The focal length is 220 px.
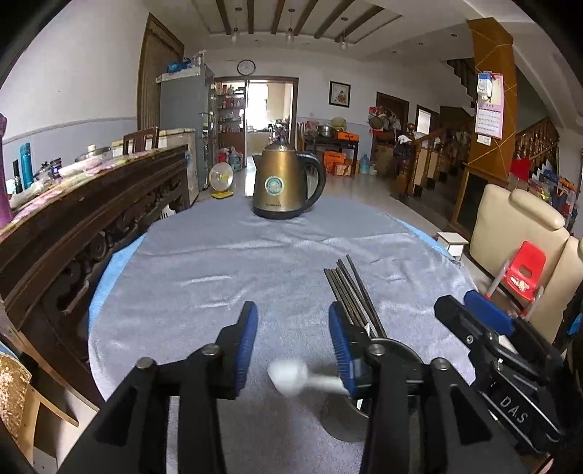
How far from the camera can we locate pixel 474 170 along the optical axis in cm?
155.6

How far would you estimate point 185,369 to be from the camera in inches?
2.57

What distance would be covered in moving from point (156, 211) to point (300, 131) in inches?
170.23

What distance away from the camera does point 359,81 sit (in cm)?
371.1

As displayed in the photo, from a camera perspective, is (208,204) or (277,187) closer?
(277,187)

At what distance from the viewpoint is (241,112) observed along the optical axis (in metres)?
3.89

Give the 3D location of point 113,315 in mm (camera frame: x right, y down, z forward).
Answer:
(-296, 109, 275)

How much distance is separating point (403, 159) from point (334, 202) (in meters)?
2.77

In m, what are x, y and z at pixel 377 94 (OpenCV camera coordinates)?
(1.959, -3.532, 3.896)

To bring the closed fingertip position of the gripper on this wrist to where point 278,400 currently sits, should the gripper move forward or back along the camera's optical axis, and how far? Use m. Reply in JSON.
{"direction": "forward", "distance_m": 0.082}

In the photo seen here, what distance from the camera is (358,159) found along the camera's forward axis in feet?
15.04

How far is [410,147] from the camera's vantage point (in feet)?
8.63

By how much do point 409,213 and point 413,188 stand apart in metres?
0.63

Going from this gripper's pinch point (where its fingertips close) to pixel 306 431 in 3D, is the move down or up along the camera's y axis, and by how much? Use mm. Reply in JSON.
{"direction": "down", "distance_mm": 158}

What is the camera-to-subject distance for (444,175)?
2831mm

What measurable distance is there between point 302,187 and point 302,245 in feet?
0.70

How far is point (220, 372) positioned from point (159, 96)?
132.30 inches

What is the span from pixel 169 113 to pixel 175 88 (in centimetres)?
36.1

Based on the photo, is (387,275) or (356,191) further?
(356,191)

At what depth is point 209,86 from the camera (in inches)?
95.12

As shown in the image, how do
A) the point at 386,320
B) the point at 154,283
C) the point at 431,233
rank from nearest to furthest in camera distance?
1. the point at 386,320
2. the point at 154,283
3. the point at 431,233

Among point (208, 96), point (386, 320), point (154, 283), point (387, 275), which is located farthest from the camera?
point (208, 96)

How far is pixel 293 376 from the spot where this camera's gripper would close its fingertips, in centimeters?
16.4

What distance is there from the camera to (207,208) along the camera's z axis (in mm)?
695

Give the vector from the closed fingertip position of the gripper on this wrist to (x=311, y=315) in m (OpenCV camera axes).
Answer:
(0.032, 0.065, 0.203)

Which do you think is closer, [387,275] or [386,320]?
[386,320]

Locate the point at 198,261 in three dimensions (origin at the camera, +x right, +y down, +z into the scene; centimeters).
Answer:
(-19.2, 2.3, 43.4)
